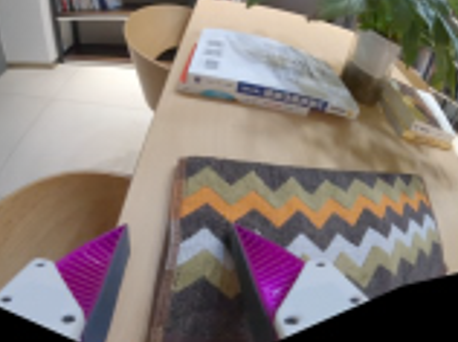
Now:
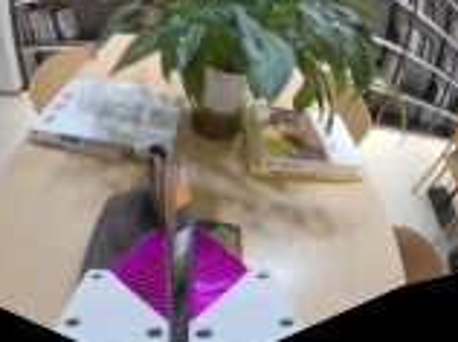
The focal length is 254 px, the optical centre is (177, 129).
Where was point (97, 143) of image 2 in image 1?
[288, 95]
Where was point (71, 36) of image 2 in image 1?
[114, 6]
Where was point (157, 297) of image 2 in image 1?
on the gripper
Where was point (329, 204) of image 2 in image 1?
[443, 165]
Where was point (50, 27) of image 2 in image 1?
out of view
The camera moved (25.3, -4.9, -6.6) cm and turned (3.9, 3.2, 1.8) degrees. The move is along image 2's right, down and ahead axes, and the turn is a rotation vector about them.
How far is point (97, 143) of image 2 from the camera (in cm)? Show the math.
Match in image 1: (288, 95)
Lens distortion: too large to triangulate
Depth ≈ 38.6 cm
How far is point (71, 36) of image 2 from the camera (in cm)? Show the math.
Match in image 1: (114, 6)
Lens distortion: too large to triangulate
Depth ≈ 178.0 cm
